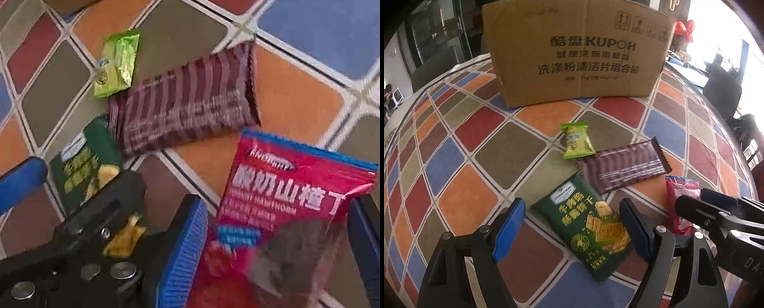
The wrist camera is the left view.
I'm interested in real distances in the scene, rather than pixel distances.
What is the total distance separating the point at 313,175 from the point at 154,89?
97 millimetres

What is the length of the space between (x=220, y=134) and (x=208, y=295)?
73mm

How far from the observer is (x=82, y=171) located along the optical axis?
18.5cm

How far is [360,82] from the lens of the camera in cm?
13.5

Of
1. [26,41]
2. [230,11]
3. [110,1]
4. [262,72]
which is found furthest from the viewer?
[26,41]

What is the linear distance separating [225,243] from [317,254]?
34mm

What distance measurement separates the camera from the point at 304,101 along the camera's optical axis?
0.481 ft

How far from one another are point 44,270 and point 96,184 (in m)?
0.067

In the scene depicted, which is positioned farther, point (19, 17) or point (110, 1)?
point (19, 17)

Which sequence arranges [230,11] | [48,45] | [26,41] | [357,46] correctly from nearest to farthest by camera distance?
[357,46], [230,11], [48,45], [26,41]

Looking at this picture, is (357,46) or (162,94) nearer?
(357,46)

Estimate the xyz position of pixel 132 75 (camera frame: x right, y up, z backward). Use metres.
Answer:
(-0.036, 0.046, -0.210)

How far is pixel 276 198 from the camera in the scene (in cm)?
12.1

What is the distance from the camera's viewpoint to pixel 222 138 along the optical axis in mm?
163

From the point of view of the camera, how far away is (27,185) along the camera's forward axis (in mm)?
205

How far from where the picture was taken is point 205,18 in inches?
7.65

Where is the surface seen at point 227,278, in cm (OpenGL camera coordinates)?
(1.2, -4.6, -12.4)

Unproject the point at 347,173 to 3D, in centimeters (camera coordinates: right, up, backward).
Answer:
(5.4, -0.8, -11.4)

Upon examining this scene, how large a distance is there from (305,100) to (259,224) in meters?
0.060

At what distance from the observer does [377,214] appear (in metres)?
0.094

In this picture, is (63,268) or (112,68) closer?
(63,268)

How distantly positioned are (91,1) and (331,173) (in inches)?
9.20

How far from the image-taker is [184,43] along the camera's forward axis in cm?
19.6
